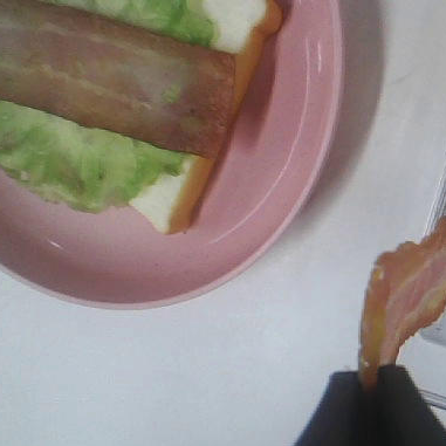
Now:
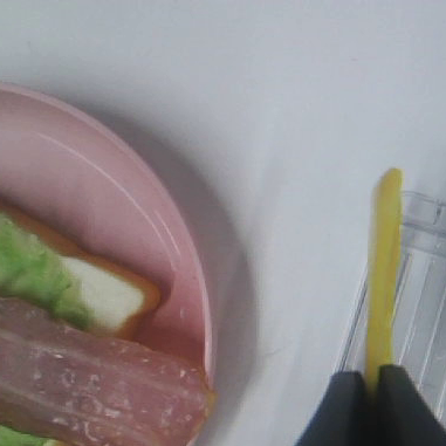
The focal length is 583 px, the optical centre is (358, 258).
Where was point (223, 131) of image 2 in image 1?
out of view
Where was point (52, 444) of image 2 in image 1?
[190, 162]
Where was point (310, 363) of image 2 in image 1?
[441, 88]
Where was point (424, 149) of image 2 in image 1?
out of view
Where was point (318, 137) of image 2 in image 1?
out of view
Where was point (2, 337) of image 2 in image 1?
[134, 50]
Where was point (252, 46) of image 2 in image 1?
out of view
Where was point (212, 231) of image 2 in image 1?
out of view
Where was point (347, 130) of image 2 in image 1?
out of view
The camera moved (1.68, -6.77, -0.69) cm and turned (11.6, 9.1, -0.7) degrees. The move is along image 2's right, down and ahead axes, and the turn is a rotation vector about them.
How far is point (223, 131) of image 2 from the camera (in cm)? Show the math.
In image 1: out of view, so can't triangulate
Depth ≈ 26.3 cm
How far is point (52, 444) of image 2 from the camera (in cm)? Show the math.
In image 1: (190, 162)
Lens distortion: small
With the camera's turn undone = (190, 162) rotated by (-11.6, -9.1, 0.7) degrees = (87, 276)
Disparity in y = 276 - 444 = -168 px
Pixels from centre = 276 - 258 = 18 px
Depth = (focal length × move down - pixels from centre × move ahead) / disparity = (583 × (-6.77) - 18 × (-0.69)) / (-168) = (-3946.91 - (-12.42)) / (-168) = -3934.49 / (-168) = 23.4 cm
